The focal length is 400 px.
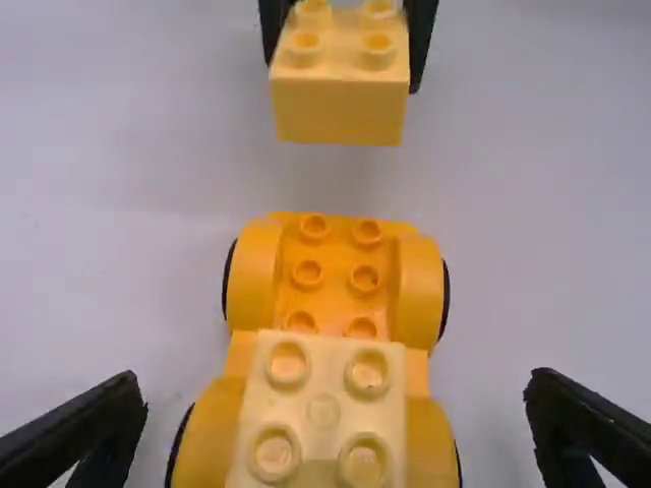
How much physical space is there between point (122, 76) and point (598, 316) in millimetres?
231

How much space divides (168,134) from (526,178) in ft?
0.515

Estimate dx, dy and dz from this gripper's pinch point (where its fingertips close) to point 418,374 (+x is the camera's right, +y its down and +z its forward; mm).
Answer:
(20, -3, 3)

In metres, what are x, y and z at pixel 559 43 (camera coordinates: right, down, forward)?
(0.137, -0.124, 0.239)

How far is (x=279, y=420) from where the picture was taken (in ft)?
0.243

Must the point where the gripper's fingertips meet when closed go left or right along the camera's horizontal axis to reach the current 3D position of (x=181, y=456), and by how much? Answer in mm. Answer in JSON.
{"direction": "left", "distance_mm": 30}

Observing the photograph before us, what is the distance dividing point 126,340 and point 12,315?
0.038m

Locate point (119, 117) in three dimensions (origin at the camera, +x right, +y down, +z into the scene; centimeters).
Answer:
(-9.7, -5.9, 17.8)

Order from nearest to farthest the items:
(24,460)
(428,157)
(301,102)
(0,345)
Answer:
(24,460), (301,102), (0,345), (428,157)

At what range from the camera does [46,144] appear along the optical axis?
165 mm

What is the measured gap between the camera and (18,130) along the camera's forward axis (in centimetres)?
16.9

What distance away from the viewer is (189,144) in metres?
0.170

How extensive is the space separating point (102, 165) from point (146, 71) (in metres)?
0.066

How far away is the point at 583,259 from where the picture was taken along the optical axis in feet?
0.486

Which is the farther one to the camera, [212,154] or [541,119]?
[541,119]

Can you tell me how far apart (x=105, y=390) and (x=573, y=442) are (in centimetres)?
9.6

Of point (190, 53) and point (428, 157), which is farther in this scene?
point (190, 53)

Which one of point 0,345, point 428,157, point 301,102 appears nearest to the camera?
point 301,102

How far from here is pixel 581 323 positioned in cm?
13.3

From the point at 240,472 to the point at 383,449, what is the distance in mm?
26

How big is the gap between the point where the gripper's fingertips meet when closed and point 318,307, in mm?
22

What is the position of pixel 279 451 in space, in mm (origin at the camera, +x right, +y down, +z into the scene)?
(-10, 37, 71)

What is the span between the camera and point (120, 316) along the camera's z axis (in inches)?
4.91

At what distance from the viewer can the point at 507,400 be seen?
11.7cm

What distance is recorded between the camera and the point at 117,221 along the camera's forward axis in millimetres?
145

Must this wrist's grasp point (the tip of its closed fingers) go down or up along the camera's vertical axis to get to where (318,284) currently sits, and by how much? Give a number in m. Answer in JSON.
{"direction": "up", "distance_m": 0.025}

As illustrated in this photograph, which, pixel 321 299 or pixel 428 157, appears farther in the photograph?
pixel 428 157
